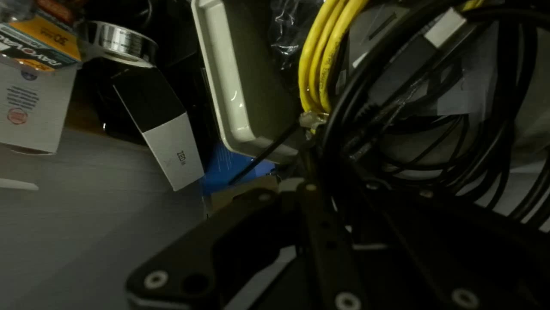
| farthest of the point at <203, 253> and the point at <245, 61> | The point at <245, 61>. |
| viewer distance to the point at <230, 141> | 20.2 centimetres. |
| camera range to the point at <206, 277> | 8.5 centimetres. |
